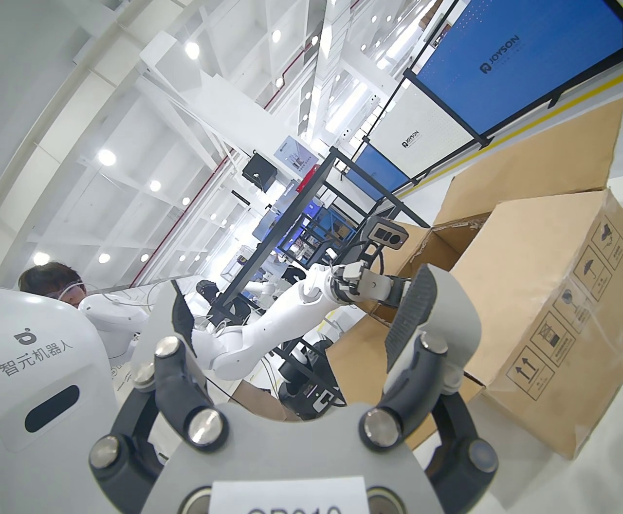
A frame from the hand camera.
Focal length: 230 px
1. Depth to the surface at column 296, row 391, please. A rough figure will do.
Roughly 1434 mm from the viewpoint.
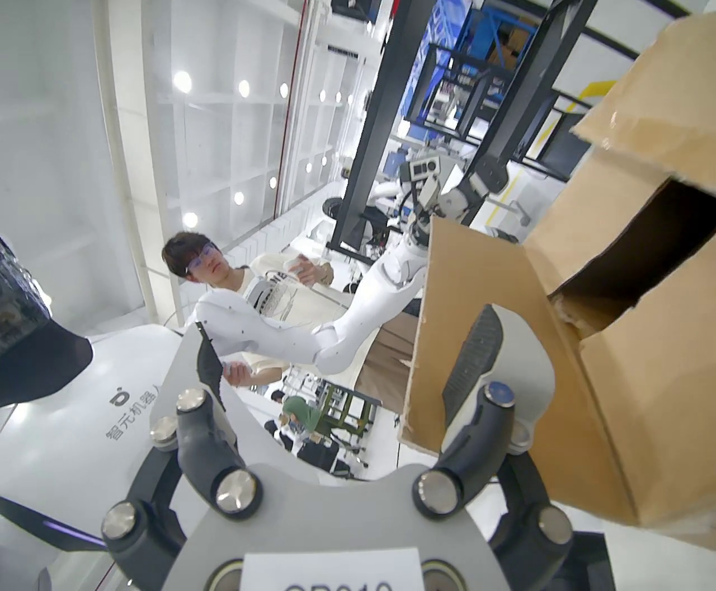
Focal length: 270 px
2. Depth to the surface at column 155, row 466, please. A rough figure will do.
Roughly 72 mm from the viewpoint.
